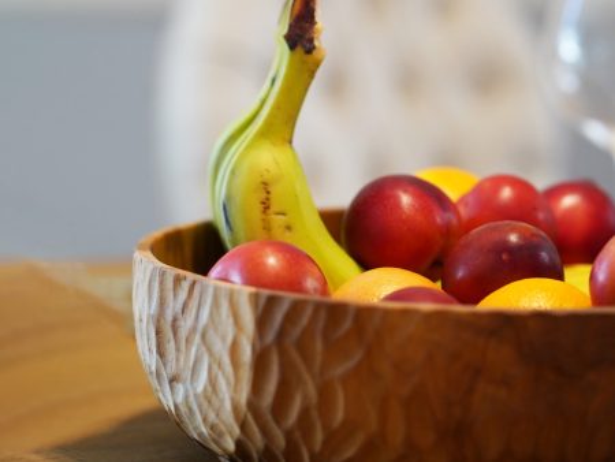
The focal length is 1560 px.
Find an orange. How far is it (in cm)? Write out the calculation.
Pixel: (537, 295)
Edge pixels: (477, 305), (588, 295)
Size in the image = √((588 − 477)² + (305 − 295)²) = 111 px
Actual size ≈ 5.1 cm
Distance = focal length × actual size ÷ size in the image = 1560 × 5.1 ÷ 111 = 71.7 cm
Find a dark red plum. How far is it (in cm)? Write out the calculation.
Pixel: (498, 260)
Edge pixels: (443, 275), (554, 245)
Size in the image = √((554 − 443)² + (275 − 245)²) = 115 px
Actual size ≈ 5.6 cm
Distance = focal length × actual size ÷ size in the image = 1560 × 5.6 ÷ 115 = 76.0 cm
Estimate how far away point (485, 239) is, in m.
0.760
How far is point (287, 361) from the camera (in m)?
0.658
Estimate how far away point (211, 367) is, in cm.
68.4
